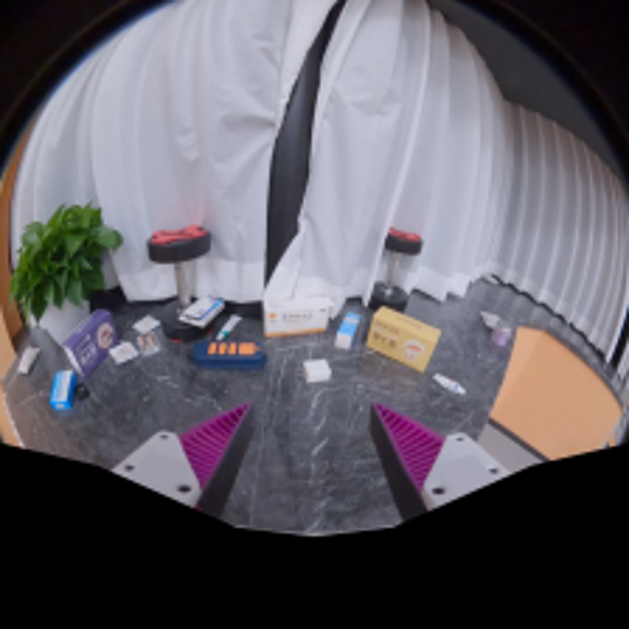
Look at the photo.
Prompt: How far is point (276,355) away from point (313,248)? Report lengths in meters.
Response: 0.284 m

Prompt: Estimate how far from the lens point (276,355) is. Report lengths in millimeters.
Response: 581 mm

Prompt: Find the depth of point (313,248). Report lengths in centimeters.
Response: 61.9 cm

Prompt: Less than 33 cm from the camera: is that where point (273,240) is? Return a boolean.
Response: false

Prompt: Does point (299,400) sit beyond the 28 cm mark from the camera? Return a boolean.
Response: true

